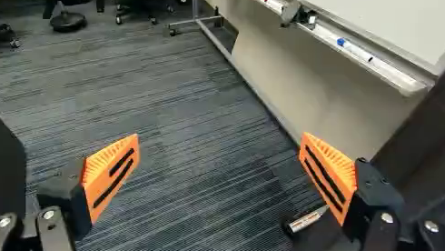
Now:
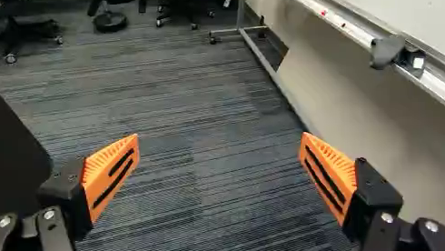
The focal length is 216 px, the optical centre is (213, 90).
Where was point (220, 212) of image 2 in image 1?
[186, 169]
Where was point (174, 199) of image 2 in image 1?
[146, 165]
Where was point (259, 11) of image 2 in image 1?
[213, 2]
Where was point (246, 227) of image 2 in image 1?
[209, 176]
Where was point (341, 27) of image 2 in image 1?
[265, 2]
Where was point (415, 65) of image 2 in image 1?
[310, 22]
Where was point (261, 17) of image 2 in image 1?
[215, 8]
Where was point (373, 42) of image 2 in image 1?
[282, 8]
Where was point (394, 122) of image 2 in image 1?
[313, 73]
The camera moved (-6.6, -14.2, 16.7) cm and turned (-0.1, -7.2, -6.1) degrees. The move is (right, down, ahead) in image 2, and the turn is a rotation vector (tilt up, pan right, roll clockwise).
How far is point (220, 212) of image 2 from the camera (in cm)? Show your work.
In image 1: (186, 169)
Lens distortion: small
Corrected for the turn = (186, 169) rotated by (0.1, 7.2, 6.1) degrees = (205, 166)
Shift in y = 166 - 212 = -46 px
Pixels from centre = 166 - 90 = 76 px
Depth = (focal length * move down - pixels from centre * move ahead) / shift = (216 * (-14.2) - 76 * 16.7) / (-46) = (-3067.2 - 1269.2) / (-46) = -4336.4 / (-46) = 94.3 cm
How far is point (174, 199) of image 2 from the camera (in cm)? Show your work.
In image 1: (146, 165)
Lens distortion: small
Corrected for the turn = (146, 165) rotated by (0.1, 7.2, 6.1) degrees = (168, 156)
Shift in y = 156 - 199 = -43 px
Pixels from centre = 156 - 90 = 66 px
Depth = (focal length * move down - pixels from centre * move ahead) / shift = (216 * (-14.2) - 66 * 16.7) / (-43) = (-3067.2 - 1102.2) / (-43) = -4169.4 / (-43) = 97.0 cm
